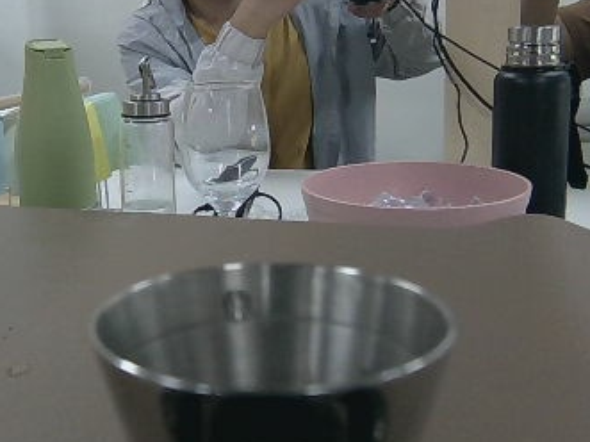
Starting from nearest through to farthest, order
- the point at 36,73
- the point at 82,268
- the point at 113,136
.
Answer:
the point at 82,268
the point at 36,73
the point at 113,136

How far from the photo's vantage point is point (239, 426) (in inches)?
3.61

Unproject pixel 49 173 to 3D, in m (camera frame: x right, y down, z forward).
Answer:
(-0.214, -0.041, 0.705)

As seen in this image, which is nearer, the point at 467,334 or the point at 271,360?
the point at 271,360

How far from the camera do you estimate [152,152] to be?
2.824ft

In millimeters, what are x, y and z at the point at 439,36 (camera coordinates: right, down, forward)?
(199, -256, 1166)

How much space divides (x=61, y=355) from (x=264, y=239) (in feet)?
0.689

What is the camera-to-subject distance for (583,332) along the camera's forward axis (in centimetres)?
40.5

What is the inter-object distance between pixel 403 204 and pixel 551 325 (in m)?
0.372

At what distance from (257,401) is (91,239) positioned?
49.8cm

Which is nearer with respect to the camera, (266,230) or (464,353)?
(464,353)

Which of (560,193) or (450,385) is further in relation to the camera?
(560,193)

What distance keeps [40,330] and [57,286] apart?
0.069 meters

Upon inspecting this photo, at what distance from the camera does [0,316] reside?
1.399ft

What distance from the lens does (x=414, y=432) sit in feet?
0.354

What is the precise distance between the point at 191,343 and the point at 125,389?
30 millimetres

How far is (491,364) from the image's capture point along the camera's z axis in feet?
1.215

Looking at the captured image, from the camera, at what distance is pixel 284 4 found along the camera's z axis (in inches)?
45.20

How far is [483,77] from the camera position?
43.76 inches

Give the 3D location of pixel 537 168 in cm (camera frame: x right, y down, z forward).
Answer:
(22.8, -5.1, 81.8)

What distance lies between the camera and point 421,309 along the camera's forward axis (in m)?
0.119

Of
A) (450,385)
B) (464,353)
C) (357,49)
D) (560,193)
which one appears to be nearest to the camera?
(450,385)

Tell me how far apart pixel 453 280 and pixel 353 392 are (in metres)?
0.395
